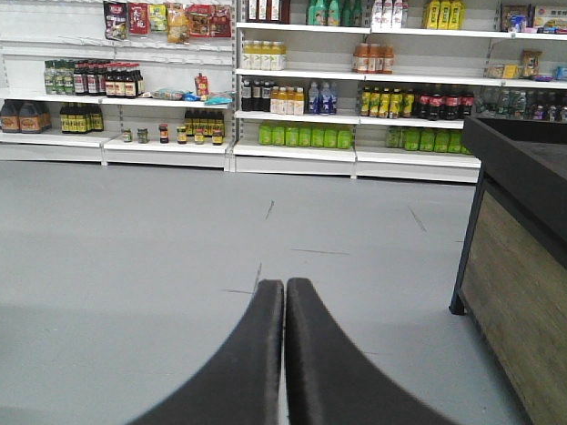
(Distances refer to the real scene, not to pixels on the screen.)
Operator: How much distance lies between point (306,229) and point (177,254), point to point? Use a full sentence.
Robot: Measured point to point, point (306,229) and point (177,254) are 0.68 metres apart.
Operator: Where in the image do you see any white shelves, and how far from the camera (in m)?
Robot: (292,159), 3.20 metres
